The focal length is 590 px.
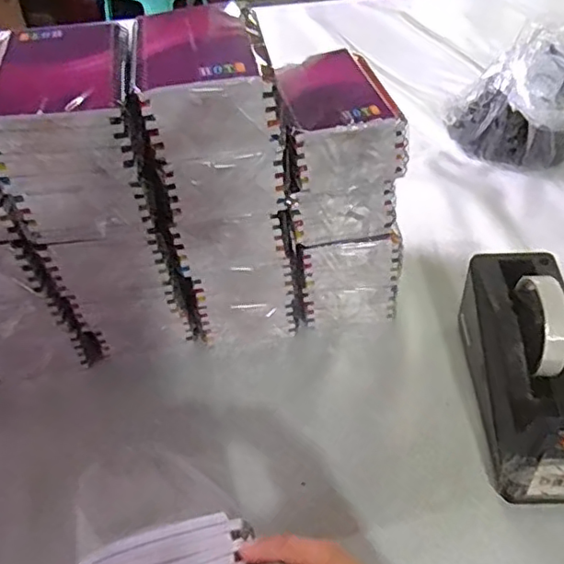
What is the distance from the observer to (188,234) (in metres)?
0.482

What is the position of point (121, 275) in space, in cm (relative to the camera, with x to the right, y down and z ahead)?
(-13.1, -0.5, 49.7)

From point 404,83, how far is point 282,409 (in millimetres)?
935

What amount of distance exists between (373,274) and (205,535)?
11.78 inches

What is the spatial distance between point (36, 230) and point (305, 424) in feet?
0.891

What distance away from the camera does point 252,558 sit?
0.317 meters

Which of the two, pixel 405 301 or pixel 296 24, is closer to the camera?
pixel 405 301

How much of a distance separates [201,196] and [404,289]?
10.84 inches

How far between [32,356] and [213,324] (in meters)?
0.169

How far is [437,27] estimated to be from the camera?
1274 millimetres

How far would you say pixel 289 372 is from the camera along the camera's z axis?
0.568m

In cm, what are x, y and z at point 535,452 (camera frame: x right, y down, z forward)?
(18.1, 12.2, 41.6)

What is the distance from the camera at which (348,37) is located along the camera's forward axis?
1230 mm

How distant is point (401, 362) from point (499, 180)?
33.3cm

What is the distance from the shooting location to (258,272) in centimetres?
52.9

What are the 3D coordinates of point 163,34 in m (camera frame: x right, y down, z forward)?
(-0.088, -0.185, 0.449)

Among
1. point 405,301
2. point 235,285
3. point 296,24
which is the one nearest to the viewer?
point 235,285

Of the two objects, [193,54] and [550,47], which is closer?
[193,54]

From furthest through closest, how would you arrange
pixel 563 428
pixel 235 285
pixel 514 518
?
pixel 235 285 → pixel 514 518 → pixel 563 428

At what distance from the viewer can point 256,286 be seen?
1.784 ft

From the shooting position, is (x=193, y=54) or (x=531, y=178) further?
(x=531, y=178)

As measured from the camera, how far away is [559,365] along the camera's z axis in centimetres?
45.5

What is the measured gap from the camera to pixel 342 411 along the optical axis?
53.6 cm
